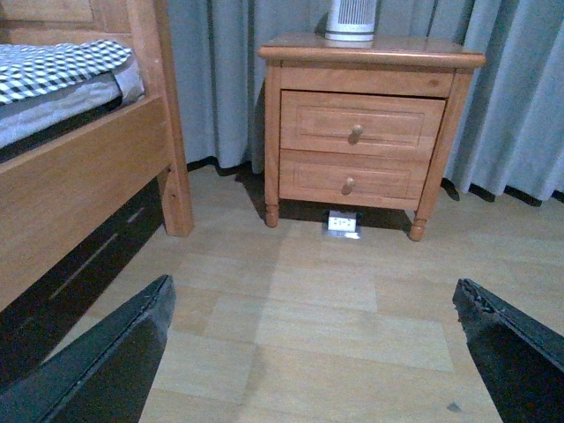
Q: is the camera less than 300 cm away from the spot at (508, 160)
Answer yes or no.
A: Yes.
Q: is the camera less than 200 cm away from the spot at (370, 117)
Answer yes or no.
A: Yes.
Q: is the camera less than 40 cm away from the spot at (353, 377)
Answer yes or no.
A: No.
